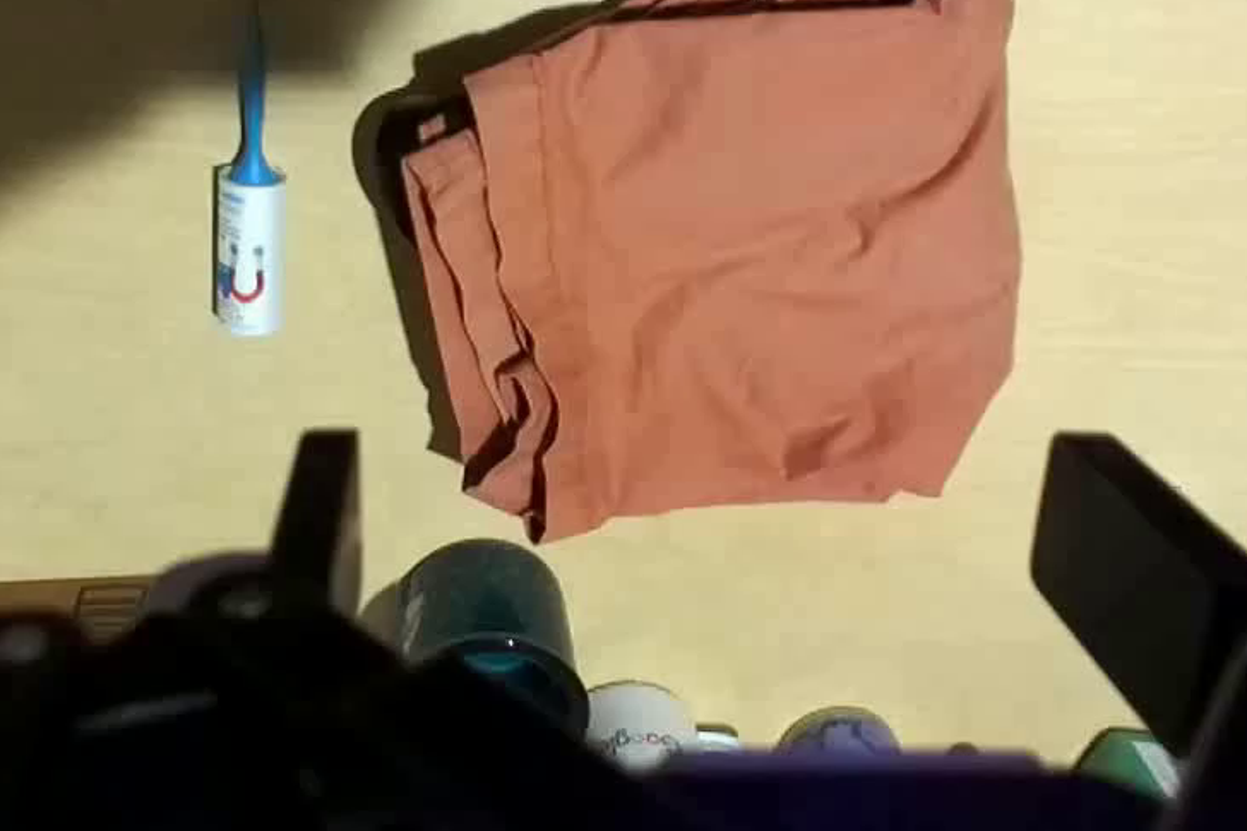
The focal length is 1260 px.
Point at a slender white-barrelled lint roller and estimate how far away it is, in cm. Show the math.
Location: (250, 227)
Edges: (249, 12), (249, 336)
Size in the image = 336 - 12 = 324 px
Physical size: about 16.3 cm
Depth = focal length * physical size / size in the image = 1260 * 16.3 / 324 = 63.4 cm
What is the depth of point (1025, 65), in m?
0.60
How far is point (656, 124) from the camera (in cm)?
55.0
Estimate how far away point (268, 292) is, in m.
0.64
